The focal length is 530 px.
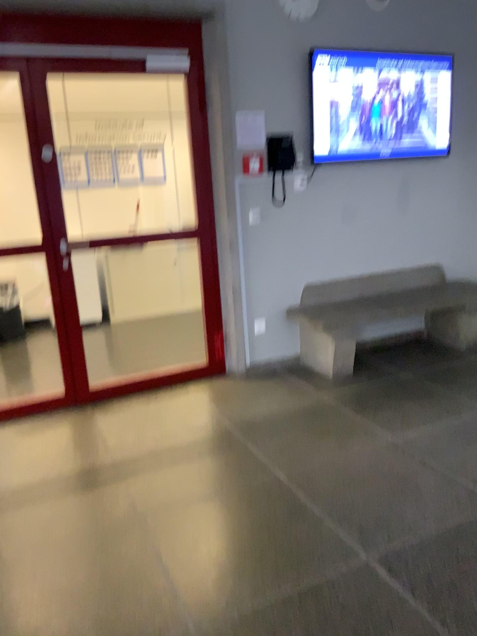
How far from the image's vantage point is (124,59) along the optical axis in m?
3.22

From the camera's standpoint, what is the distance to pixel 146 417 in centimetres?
322

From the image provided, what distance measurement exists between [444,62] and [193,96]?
6.58 ft

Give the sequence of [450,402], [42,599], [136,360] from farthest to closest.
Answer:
[136,360] → [450,402] → [42,599]

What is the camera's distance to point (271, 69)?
356 cm

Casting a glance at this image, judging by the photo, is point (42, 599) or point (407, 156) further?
point (407, 156)

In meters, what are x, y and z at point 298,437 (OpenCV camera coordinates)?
(0.33, 0.68, 2.86)

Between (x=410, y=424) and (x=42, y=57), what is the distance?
295 centimetres

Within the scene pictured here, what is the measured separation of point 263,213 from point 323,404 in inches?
55.2

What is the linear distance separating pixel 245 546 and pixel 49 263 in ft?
7.04

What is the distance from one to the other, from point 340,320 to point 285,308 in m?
0.52

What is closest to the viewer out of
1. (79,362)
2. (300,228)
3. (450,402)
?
(450,402)

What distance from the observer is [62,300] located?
11.1 ft

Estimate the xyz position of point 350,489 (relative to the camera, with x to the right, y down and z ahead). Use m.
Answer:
(0.50, 0.79, 2.36)

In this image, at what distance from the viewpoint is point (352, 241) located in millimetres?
4102

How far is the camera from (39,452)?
2.85 m

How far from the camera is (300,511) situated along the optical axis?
87.4 inches

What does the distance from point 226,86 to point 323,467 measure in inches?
96.7

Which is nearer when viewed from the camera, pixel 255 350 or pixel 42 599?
pixel 42 599

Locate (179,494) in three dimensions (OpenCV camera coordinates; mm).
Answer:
(-265, 831, 2402)

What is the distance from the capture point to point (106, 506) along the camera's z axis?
234 cm

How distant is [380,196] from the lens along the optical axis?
4125mm
